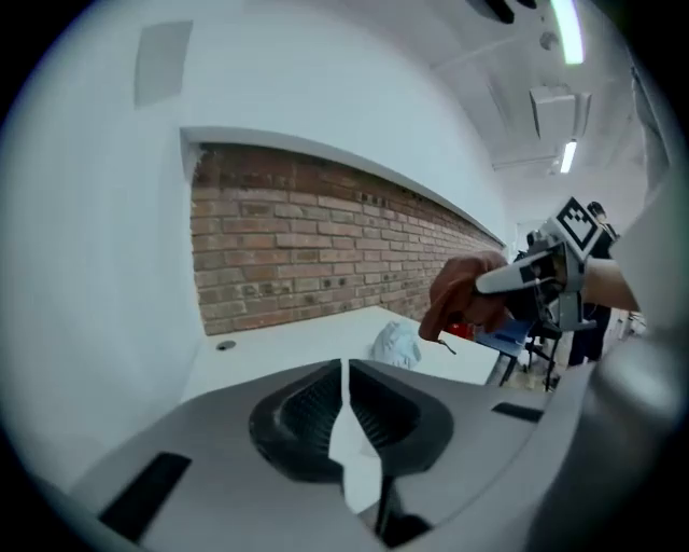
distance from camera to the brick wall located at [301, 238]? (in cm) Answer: 65.0
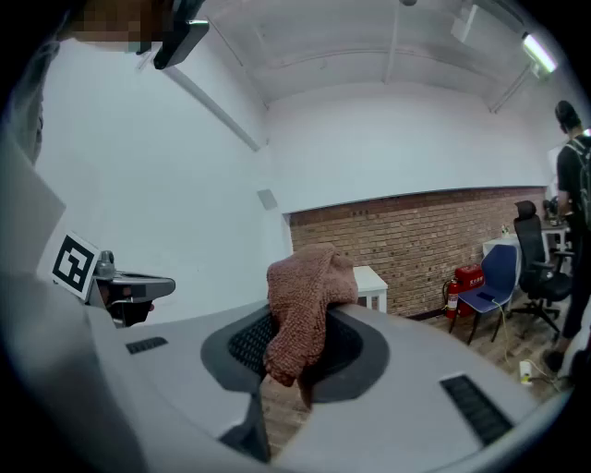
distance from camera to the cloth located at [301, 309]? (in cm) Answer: 7.8
